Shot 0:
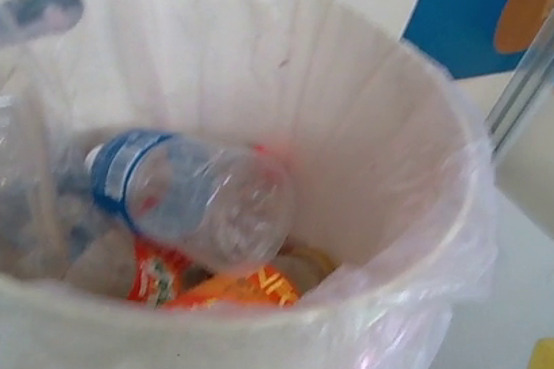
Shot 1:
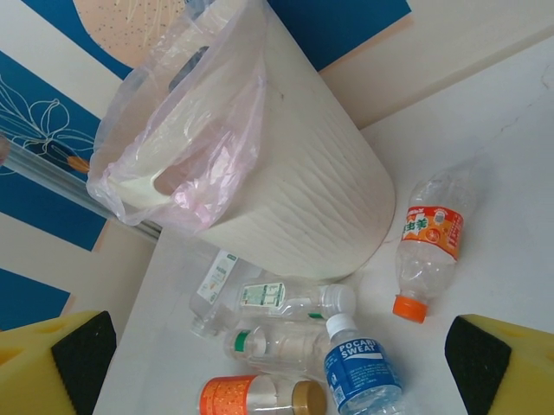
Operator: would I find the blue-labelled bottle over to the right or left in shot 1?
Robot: Right
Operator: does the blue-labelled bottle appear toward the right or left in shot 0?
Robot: Left
